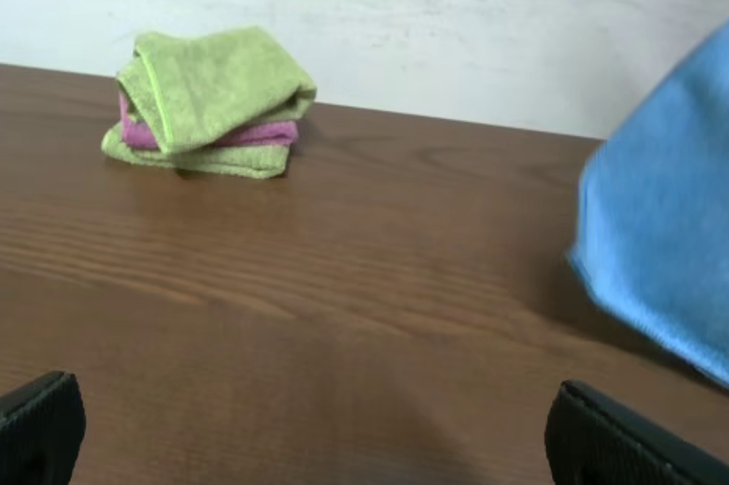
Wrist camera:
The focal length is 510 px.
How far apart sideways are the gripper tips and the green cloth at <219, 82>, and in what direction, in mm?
About 82 mm left, I think.

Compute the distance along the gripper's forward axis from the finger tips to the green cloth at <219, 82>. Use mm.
Around 386 mm forward.

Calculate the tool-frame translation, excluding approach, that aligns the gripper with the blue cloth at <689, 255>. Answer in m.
The gripper should go 0.204 m right and 0.064 m down.

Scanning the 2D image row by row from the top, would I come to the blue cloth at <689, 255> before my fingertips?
Yes.

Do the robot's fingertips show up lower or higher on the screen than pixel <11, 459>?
In the photo, the robot's fingertips appear higher than pixel <11, 459>.

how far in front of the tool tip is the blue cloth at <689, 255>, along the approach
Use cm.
16.7 cm more.

